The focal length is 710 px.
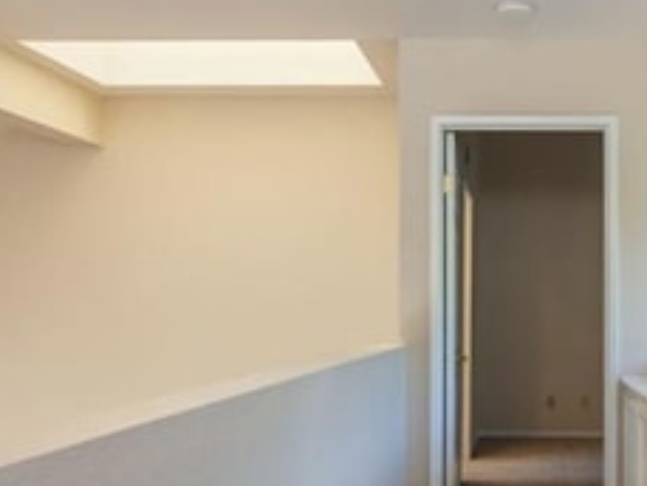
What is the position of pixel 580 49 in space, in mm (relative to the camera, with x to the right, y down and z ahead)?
(1274, -957, 3350)

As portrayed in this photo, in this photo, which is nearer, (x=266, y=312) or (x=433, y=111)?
(x=433, y=111)

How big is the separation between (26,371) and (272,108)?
2271 mm

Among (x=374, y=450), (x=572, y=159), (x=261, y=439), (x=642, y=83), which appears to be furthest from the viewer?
(x=572, y=159)

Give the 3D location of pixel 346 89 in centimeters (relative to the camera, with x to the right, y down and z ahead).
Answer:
(21, -94, 459)

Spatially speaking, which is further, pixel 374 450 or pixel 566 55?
pixel 566 55

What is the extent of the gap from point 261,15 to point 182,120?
5.58ft

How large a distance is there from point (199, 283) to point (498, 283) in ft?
8.74

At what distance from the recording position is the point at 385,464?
2905 mm

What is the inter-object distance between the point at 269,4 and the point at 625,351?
2246mm

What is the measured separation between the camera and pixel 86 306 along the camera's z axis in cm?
509

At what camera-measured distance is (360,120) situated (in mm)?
4792

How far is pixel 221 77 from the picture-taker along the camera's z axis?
4.76 meters

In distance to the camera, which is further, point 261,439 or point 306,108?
point 306,108

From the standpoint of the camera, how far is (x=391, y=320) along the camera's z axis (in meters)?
4.71

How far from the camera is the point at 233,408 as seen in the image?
4.91 feet

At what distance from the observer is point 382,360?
114 inches

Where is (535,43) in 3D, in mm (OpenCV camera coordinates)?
(1052, -974, 3390)

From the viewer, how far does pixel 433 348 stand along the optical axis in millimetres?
3319

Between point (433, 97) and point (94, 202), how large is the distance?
253 cm

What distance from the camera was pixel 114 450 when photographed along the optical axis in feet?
3.66

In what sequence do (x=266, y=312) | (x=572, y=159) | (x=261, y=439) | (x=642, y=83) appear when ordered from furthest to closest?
(x=572, y=159), (x=266, y=312), (x=642, y=83), (x=261, y=439)

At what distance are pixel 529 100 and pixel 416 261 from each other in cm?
97
